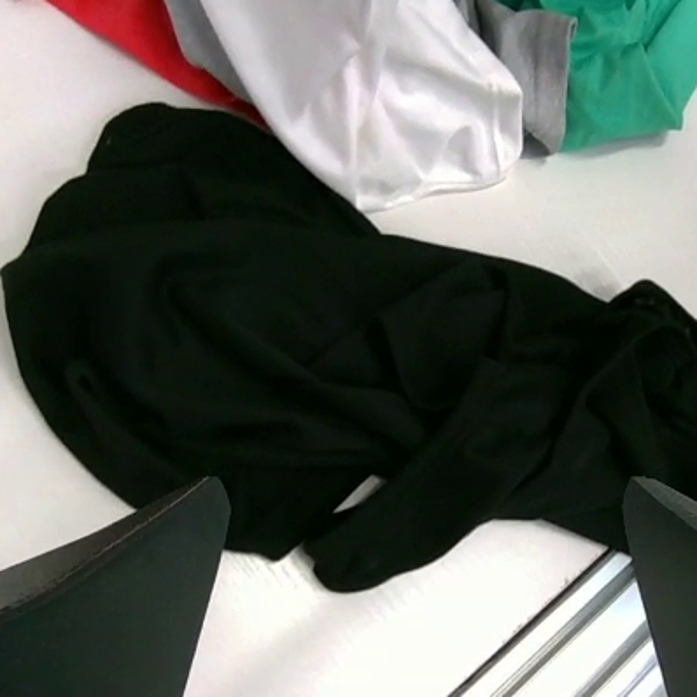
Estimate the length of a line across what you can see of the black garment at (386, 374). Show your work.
Actual size ≈ 17.3 cm
Edge pixels: (313, 558), (437, 247)
Apparent size = sqrt((437 - 313)^2 + (558 - 247)^2) = 335 px
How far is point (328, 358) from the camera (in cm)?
32.9
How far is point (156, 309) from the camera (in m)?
0.303
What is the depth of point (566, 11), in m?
0.410
